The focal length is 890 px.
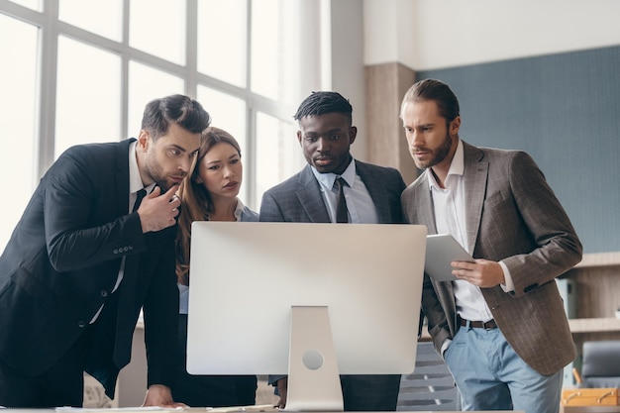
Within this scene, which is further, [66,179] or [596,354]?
[596,354]

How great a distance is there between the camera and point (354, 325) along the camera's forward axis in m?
2.12

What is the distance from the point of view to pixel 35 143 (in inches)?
159

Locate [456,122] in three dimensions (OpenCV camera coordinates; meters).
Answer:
(0.45, -0.26, 2.73)

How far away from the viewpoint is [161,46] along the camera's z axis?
4.96 metres

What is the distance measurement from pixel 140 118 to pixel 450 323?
8.34 ft

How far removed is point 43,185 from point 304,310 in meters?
0.87

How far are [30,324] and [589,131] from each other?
457 centimetres

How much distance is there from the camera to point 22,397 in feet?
7.79

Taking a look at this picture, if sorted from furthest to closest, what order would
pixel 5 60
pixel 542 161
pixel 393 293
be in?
pixel 542 161 → pixel 5 60 → pixel 393 293

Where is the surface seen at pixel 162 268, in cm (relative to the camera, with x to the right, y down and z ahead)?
(-42, 18, 257)

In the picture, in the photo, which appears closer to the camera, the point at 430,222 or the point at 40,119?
the point at 430,222

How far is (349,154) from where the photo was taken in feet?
9.06

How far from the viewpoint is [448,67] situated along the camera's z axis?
6.61 meters

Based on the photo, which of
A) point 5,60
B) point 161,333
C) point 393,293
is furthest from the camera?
point 5,60

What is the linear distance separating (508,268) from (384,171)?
1.86ft

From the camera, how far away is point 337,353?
2127 millimetres

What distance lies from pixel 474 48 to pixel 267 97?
5.54 feet

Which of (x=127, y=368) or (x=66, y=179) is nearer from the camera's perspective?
(x=66, y=179)

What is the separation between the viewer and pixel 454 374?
266cm

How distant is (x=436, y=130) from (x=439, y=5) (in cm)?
433

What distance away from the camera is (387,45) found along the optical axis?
658 centimetres

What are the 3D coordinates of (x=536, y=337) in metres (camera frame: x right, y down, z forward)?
(0.64, 0.37, 2.52)
